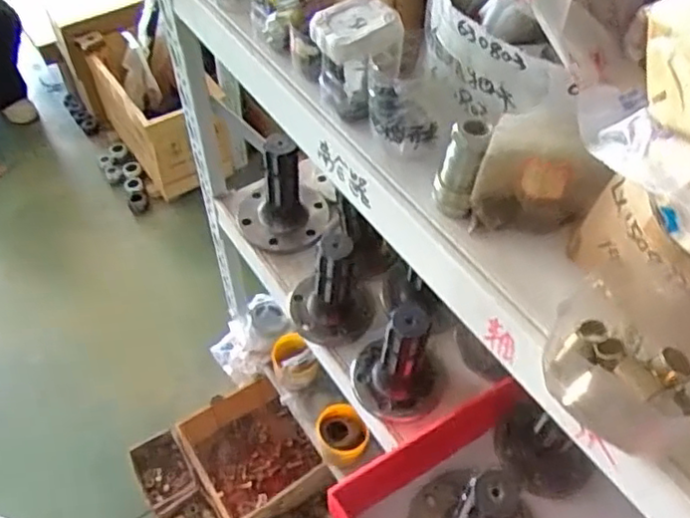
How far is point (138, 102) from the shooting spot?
5.788ft

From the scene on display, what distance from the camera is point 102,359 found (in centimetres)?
178.9

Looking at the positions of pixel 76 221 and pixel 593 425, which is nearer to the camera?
pixel 593 425

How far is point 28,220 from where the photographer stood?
1.83 m

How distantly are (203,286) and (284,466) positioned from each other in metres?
0.55

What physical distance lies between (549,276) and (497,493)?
0.22 meters

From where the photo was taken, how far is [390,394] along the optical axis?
0.79 metres

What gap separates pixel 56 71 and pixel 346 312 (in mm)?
1583

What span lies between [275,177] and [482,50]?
1.562 feet

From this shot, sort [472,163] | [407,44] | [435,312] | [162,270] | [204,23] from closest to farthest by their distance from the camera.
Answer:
[472,163] < [407,44] < [204,23] < [435,312] < [162,270]

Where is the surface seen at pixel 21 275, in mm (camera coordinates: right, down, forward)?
(-916, 47, 1827)

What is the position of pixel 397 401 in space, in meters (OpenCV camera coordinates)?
(0.063, 0.172, 0.788)

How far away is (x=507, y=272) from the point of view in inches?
18.73

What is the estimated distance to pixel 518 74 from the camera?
433mm

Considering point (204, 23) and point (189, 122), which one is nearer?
point (204, 23)

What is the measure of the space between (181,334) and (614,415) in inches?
60.89

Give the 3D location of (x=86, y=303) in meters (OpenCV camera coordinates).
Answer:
(-0.727, 0.125, 1.817)

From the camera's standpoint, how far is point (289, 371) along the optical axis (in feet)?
3.75

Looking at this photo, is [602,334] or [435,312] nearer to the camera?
[602,334]

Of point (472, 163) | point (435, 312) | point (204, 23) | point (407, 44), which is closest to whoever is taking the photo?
point (472, 163)

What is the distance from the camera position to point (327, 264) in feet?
2.50

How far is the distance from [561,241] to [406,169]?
0.442ft

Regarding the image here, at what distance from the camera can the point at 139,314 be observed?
1795 mm
